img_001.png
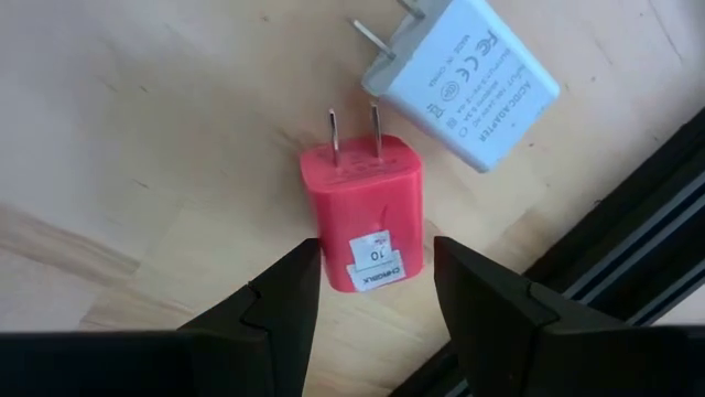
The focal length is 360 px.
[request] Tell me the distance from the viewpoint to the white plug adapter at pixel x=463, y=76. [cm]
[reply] 10.0
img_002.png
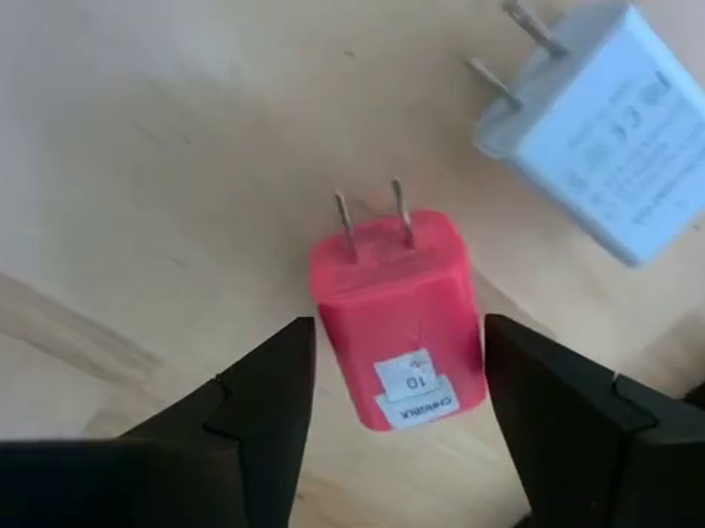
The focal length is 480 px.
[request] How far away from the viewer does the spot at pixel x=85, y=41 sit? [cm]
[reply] 9.9
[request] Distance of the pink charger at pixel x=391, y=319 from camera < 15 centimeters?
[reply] yep
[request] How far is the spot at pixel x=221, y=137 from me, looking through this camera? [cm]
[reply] 11.0
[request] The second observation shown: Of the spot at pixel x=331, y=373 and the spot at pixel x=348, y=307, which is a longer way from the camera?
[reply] spot at pixel x=331, y=373
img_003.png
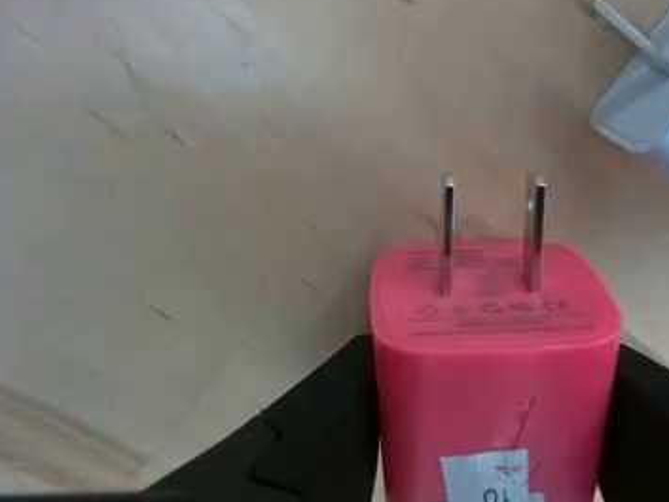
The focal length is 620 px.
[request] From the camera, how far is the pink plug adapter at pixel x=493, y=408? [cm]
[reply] 7.9
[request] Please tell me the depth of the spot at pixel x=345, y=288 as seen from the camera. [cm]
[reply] 10.9
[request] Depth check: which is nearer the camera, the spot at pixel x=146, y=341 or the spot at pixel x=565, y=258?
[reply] spot at pixel x=565, y=258
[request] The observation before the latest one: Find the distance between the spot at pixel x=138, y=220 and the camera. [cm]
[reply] 11.7
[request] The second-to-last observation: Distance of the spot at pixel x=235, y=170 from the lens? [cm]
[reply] 11.4
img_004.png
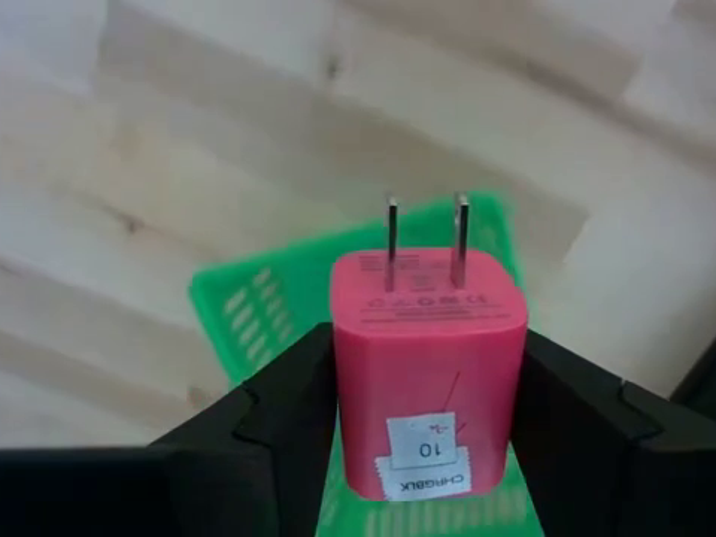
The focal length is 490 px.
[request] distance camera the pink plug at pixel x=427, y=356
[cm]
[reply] 7.9
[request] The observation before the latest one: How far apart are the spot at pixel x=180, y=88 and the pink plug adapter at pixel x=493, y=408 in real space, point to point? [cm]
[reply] 6.5
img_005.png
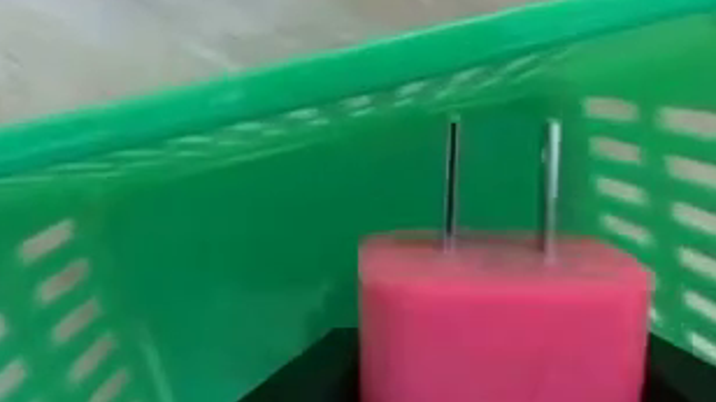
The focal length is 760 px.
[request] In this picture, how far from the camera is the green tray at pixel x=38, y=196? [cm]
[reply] 13.2
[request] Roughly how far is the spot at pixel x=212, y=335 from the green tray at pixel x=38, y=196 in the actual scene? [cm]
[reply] 3.9
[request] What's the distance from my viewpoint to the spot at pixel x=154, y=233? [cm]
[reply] 14.1
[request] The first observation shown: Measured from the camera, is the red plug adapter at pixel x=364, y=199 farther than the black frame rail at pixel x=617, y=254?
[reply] nope
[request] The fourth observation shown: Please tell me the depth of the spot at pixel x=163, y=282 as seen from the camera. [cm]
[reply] 24.3
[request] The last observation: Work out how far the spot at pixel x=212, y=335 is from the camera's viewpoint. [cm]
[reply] 14.6
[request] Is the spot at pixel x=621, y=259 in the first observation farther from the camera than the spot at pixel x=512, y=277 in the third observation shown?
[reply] yep
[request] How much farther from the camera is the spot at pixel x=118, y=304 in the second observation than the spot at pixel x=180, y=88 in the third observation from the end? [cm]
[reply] 2.9
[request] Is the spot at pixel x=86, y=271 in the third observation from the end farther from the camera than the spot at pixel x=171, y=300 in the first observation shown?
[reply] nope
